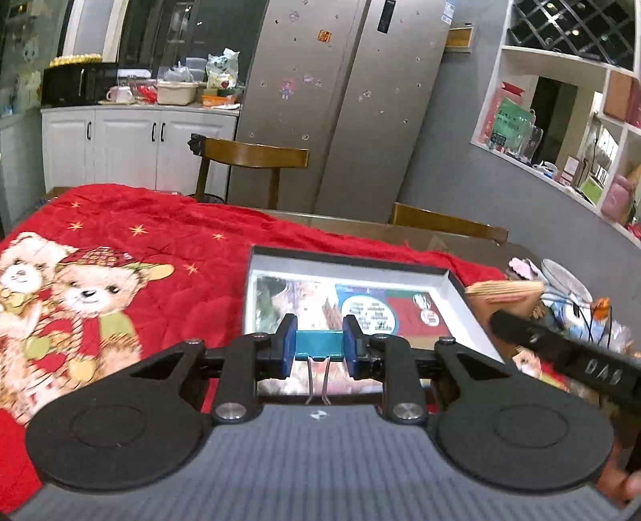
How much distance separates the camera from the spot at pixel (x=571, y=318)? Answer in cm. A rough figure will do.
=> 49 cm.
Which one is closer up, the spot at pixel (x=76, y=165) or the spot at pixel (x=154, y=375)?
=> The spot at pixel (x=154, y=375).
Along the viewing direction, how far away is the spot at pixel (x=140, y=116)? Answer in cm. A rough figure will do.
=> 140 cm.
Which sits closer to the camera, the spot at pixel (x=456, y=366) or the spot at pixel (x=193, y=307), in this frame?
=> The spot at pixel (x=456, y=366).
how far is the spot at pixel (x=154, y=375) from the spot at pixel (x=193, y=307) in real life
Answer in cm. A rough figure will do.
=> 28 cm.
Less than 70 cm from the camera: is that where the spot at pixel (x=166, y=42) is?
=> No.
dist the spot at pixel (x=140, y=116) to the spot at pixel (x=166, y=42)? Answer in cm. A rough figure will do.
=> 73 cm.
